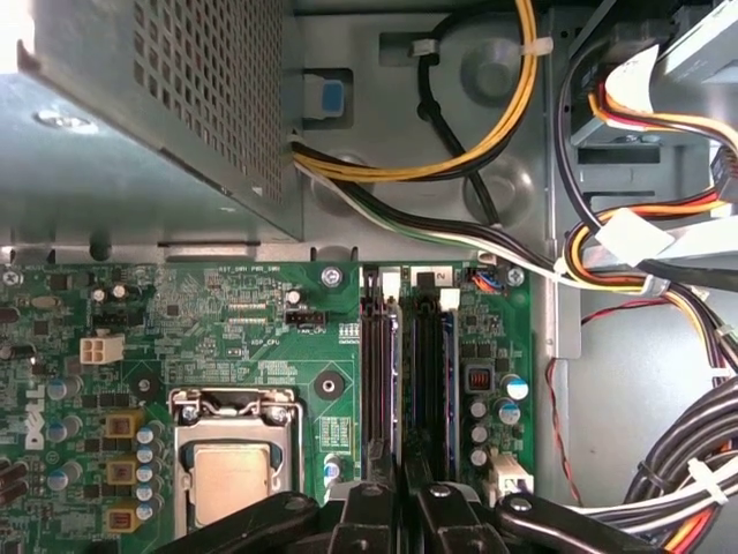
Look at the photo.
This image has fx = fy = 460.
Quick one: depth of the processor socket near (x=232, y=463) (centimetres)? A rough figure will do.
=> It's 18 cm away.
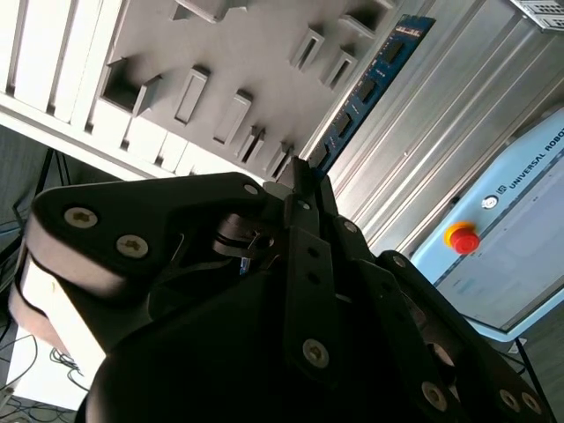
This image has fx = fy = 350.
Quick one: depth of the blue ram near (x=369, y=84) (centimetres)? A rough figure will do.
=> It's 15 cm away.
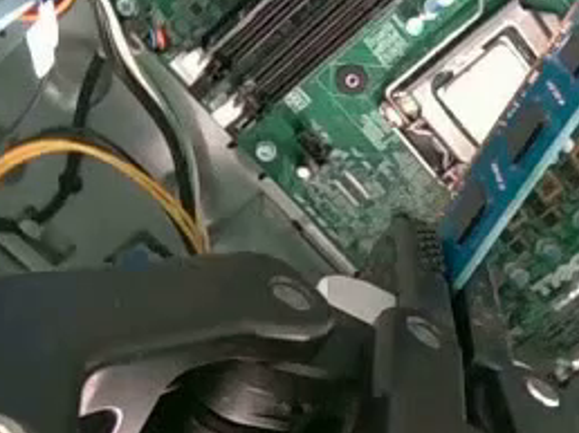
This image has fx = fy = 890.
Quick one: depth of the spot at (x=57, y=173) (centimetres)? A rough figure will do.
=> It's 37 cm away.
